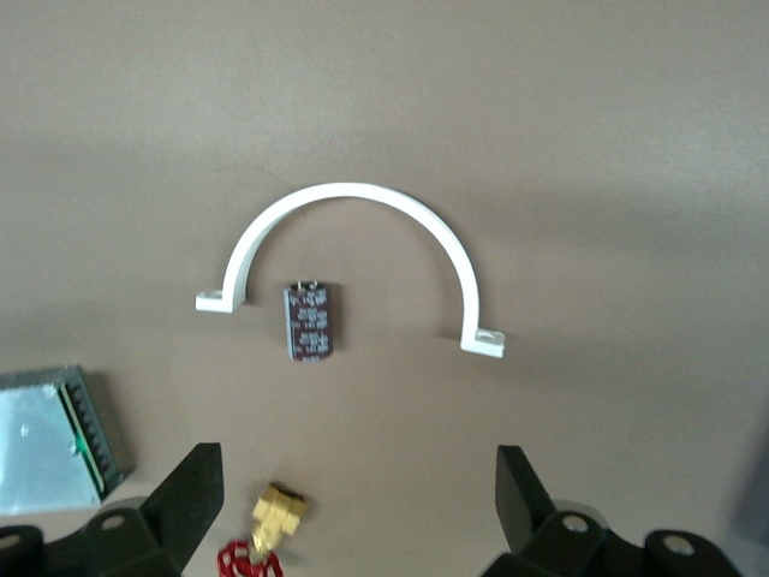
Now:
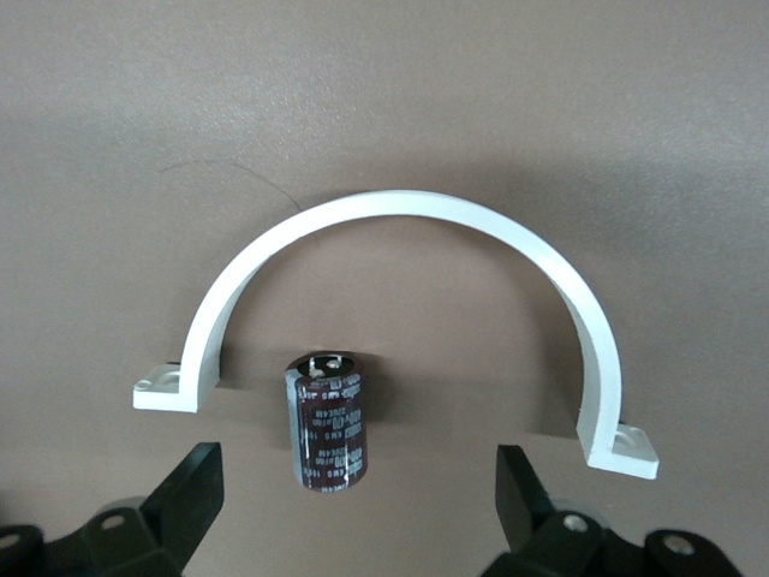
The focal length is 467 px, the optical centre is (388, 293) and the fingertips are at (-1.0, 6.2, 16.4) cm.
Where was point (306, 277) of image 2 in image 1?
[298, 234]
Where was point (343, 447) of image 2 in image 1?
[315, 332]
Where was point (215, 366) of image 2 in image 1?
[243, 287]
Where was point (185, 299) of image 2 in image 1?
[225, 247]
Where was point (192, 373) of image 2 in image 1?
[230, 287]
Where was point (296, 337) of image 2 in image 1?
[292, 272]
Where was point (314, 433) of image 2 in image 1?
[298, 323]
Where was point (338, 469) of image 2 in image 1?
[312, 347]
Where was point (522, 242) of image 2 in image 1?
[420, 215]
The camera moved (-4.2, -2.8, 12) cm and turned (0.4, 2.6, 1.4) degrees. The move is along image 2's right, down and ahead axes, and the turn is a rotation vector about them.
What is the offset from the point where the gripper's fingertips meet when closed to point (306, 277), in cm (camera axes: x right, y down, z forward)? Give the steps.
In image 1: (298, 234)
Lens distortion: small
Corrected for the turn = (298, 234) rotated by (-0.4, -2.6, -1.4) degrees = (275, 239)
Parallax in y = 239 - 277 = -38 px
Pixels from centre = 239 - 293 = -54 px
Depth = (focal length × move down - pixels from centre × move ahead) / parallax = (467 × (-2.8) - (-54) × 12) / (-38) = (-1307.6 - (-648)) / (-38) = -659.6 / (-38) = 17.4 cm
Right of the camera = (x - centre x) × depth / focal length = (306 - 388) × 17.4 / 467 = -3.1 cm
Down from the camera = (y - centre y) × depth / focal length = (277 - 293) × 17.4 / 467 = -0.6 cm
Offset = (right, down, depth) - fingertips = (-3.1, -0.6, 17.4) - (-1.0, 6.2, 16.4) = (-2.1, -6.8, 1.0) cm
Is that point where the fingertips would close? no
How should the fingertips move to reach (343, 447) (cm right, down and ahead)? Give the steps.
In image 1: (315, 332)
Lens distortion: small
Corrected for the turn = (315, 332) rotated by (-0.4, -2.6, -1.4) degrees = (294, 338)
Parallax in y = 338 - 447 = -109 px
Pixels from centre = 338 - 293 = 45 px
Depth = (focal length × move down - pixels from centre × move ahead) / parallax = (467 × (-2.8) - 45 × 12) / (-109) = (-1307.6 - 540) / (-109) = -1847.6 / (-109) = 17.0 cm
Right of the camera = (x - centre x) × depth / focal length = (343 - 388) × 17.0 / 467 = -1.6 cm
Down from the camera = (y - centre y) × depth / focal length = (447 - 293) × 17.0 / 467 = 5.6 cm
Offset = (right, down, depth) - fingertips = (-1.6, 5.6, 17.0) - (-1.0, 6.2, 16.4) = (-0.6, -0.6, 0.6) cm
Is that point where the fingertips would close? maybe
